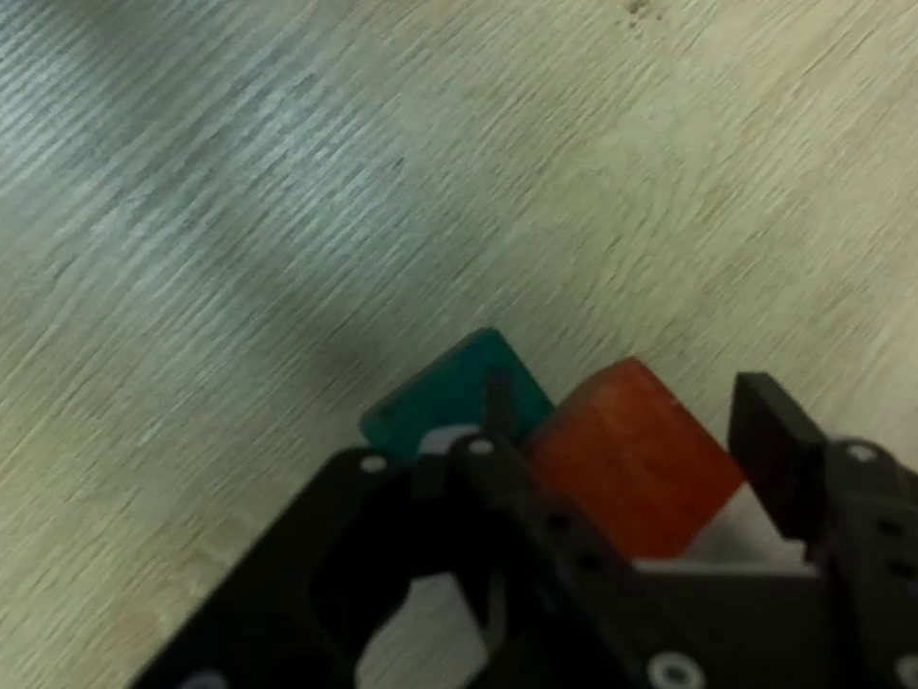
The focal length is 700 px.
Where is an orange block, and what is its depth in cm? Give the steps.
Location: (625, 455)
Opposite edges: (564, 401), (704, 525)
Apparent size = sqrt((704 - 564)^2 + (525 - 401)^2) = 187 px
Physical size ≈ 4.1 cm
Depth = focal length * physical size / apparent size = 700 * 4.1 / 187 = 15.3 cm
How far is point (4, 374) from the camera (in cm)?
24.1
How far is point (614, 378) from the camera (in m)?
0.16
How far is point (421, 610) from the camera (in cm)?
26.2
